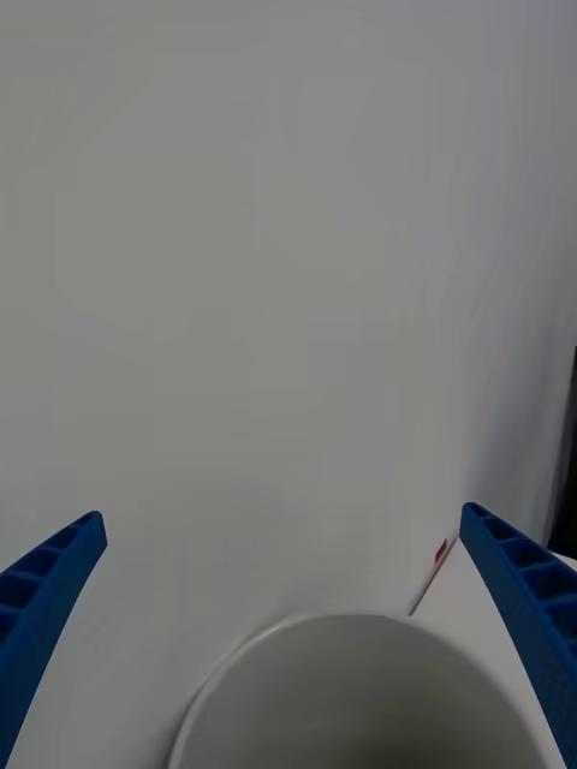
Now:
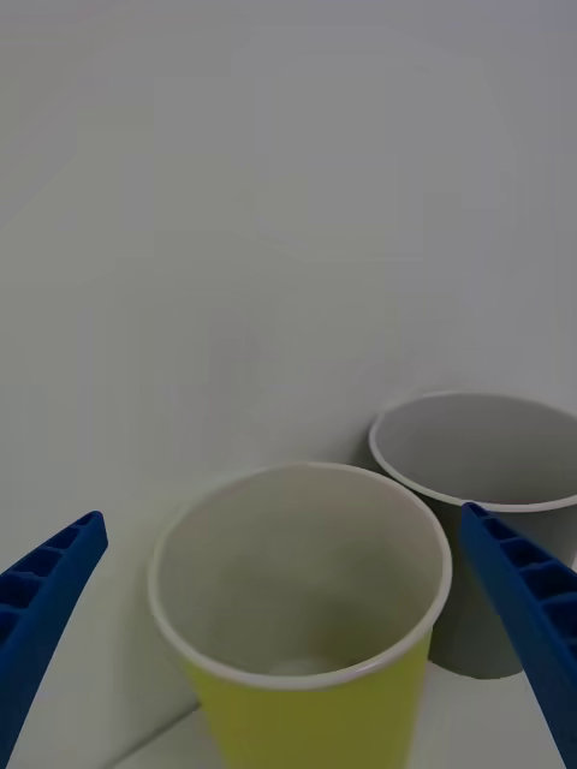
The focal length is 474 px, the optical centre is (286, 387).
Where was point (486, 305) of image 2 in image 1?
[331, 467]
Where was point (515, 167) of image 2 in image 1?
[344, 272]
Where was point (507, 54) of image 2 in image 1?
[309, 112]
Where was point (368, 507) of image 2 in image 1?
out of view
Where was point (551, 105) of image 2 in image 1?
[379, 180]
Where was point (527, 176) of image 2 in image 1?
[362, 280]
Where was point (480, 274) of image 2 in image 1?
[316, 432]
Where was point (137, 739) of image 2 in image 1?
out of view
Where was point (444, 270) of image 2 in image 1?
[258, 453]
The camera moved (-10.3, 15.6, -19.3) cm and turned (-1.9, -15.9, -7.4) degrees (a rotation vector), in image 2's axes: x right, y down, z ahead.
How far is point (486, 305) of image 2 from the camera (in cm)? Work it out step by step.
Match in image 1: (331, 467)
Lens distortion: small
Without the rotation = (331, 467) rotated by (1.9, 15.9, 7.4) degrees = (459, 470)
Parallax in y = 470 - 305 = 165 px
Pixels from centre = 470 - 387 = 83 px
Depth = (focal length * move down - pixels from centre * move ahead) / parallax = (474 * 15.6 - 83 * (-19.3)) / 165 = (7394.4 - (-1601.9)) / 165 = 8996.3 / 165 = 54.5 cm
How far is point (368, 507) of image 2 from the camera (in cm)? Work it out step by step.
Match in image 1: out of view, so can't triangulate
Depth: about 39.8 cm
